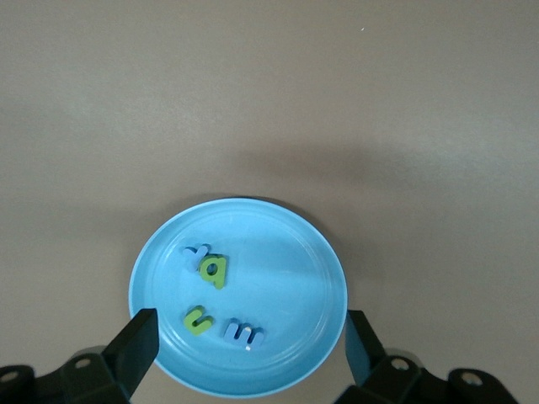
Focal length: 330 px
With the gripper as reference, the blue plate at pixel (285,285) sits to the right.
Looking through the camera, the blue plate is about 32cm away.
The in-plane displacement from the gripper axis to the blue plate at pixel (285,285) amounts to 2cm to the right and 3cm down.
